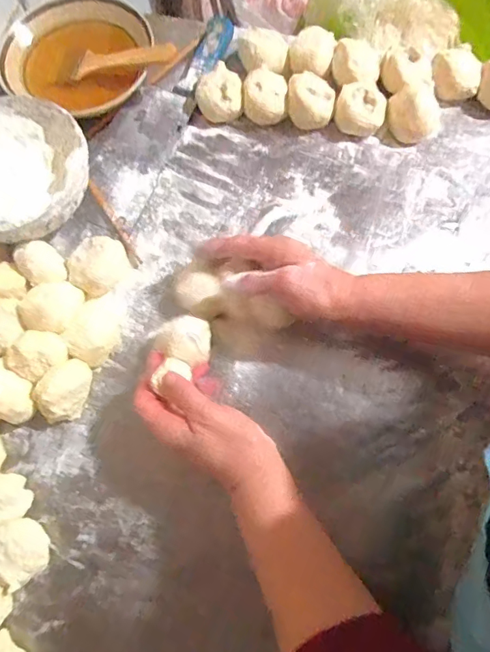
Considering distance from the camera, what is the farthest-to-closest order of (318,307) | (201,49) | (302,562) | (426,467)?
(201,49) > (426,467) > (318,307) > (302,562)

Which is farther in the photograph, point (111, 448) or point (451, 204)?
point (451, 204)

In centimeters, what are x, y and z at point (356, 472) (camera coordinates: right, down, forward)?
(10.1, 13.3, 42.0)

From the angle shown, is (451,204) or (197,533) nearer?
(197,533)

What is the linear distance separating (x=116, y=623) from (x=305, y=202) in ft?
1.419

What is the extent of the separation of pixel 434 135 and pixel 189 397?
0.392 m

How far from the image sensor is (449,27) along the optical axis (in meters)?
0.835

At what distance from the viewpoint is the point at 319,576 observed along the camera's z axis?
31.2cm

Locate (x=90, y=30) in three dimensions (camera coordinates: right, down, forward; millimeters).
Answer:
(-173, -331, 518)

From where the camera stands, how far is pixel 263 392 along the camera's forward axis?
0.440 m

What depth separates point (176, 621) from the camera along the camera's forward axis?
397 millimetres

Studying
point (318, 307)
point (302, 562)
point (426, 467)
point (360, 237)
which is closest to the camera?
point (302, 562)

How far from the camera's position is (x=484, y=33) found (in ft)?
2.764

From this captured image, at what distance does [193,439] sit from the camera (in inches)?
13.66

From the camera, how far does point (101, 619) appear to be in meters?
0.396

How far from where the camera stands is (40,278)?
444mm

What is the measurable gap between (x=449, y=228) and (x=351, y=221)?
0.102m

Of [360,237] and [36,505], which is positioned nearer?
[36,505]

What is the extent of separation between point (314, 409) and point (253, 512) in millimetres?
133

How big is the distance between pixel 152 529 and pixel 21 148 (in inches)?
15.77

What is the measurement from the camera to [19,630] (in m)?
0.390

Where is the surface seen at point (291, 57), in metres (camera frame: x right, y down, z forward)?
(0.052, -0.298, 0.512)

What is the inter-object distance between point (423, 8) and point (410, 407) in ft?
2.488
